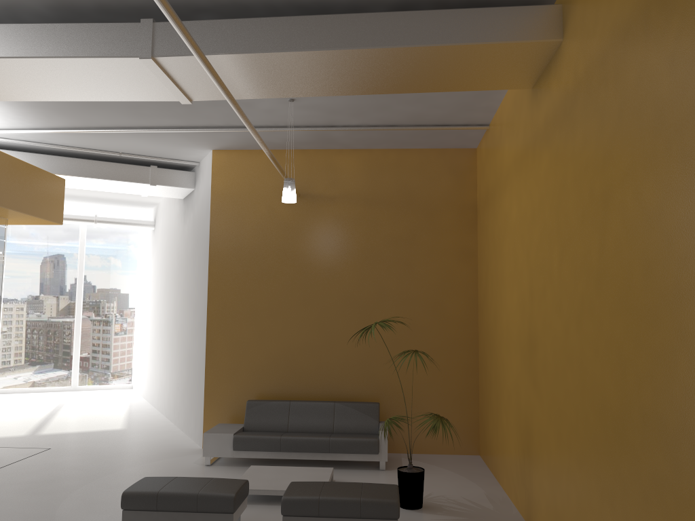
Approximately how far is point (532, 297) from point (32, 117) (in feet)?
21.8

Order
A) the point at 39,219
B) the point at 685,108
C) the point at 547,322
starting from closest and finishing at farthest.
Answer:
the point at 685,108, the point at 547,322, the point at 39,219

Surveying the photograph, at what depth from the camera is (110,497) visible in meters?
6.42

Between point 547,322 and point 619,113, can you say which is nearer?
point 619,113

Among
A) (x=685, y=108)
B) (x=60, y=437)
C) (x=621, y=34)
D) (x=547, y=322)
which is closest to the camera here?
(x=685, y=108)

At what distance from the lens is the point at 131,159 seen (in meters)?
9.93

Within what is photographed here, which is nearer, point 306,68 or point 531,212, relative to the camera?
point 306,68

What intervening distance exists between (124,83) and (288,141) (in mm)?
3587

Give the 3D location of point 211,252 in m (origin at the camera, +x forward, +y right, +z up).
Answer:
(9.14, -2.07, 0.13)

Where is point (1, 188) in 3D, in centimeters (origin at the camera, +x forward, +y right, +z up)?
(759, -437, 90)

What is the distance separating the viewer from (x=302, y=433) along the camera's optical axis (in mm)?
7982

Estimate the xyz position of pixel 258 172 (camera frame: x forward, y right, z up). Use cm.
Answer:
(921, -136, 134)

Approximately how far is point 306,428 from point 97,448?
10.3 ft

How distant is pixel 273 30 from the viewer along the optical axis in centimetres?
481

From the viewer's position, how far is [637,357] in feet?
10.7

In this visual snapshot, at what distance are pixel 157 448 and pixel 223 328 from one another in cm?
198

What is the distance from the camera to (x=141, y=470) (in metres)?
7.57

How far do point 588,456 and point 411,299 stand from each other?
4963 mm

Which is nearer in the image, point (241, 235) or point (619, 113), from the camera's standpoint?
point (619, 113)

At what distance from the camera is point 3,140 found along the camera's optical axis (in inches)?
347

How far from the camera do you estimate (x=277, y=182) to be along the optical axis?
9.18 meters

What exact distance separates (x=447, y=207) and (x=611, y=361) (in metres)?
5.53

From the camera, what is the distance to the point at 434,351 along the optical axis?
8794 millimetres
